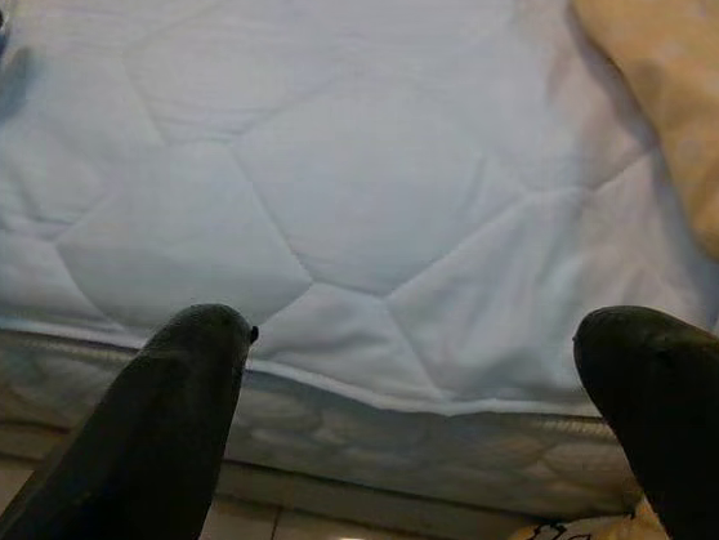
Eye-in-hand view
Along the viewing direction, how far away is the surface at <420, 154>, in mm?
Roughly 261 mm

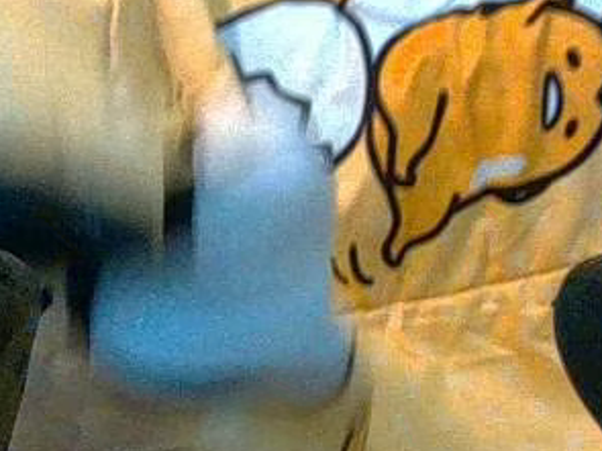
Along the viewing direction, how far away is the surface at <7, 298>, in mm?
Roughly 93 mm

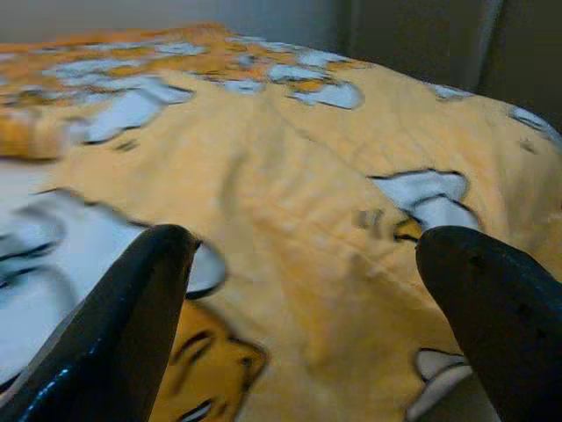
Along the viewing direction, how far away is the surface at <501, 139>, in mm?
Roughly 477 mm

